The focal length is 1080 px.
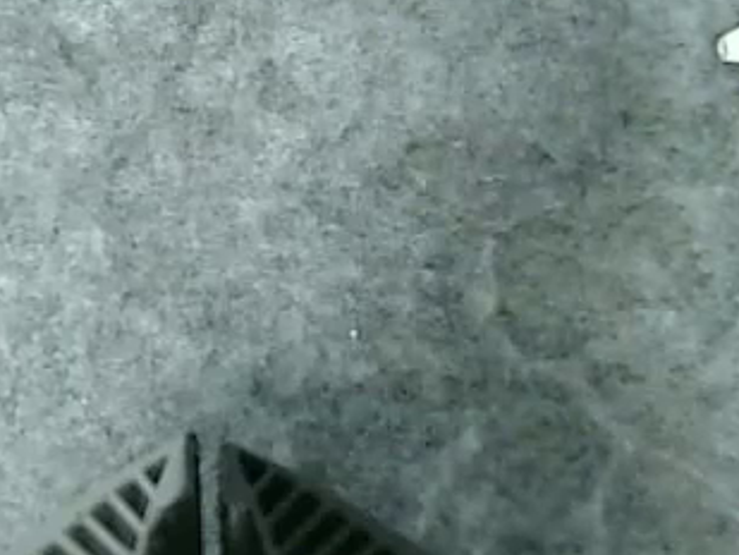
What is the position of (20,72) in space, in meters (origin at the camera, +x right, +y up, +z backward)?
(-0.046, 0.027, -0.140)

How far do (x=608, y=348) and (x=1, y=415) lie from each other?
0.261ft

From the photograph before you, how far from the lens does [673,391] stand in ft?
0.481

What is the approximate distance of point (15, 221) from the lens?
0.140 meters

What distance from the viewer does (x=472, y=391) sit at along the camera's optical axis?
144 mm

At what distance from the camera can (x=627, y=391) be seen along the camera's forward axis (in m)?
0.146

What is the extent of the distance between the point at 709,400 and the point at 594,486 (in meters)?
0.019

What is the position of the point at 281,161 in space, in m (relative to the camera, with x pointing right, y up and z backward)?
(-0.012, 0.015, -0.141)

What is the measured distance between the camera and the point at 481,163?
0.147 meters

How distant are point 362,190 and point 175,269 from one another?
0.026m

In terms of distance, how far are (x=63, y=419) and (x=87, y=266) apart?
0.066 ft

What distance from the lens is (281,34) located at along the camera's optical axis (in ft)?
0.469

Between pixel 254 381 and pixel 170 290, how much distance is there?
0.016 metres

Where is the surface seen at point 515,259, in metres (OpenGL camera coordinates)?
(0.019, 0.002, -0.146)

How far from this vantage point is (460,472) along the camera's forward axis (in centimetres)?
14.3

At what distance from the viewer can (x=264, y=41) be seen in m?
0.142

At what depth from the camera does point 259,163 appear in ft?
0.462

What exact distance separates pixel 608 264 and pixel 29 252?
76 mm
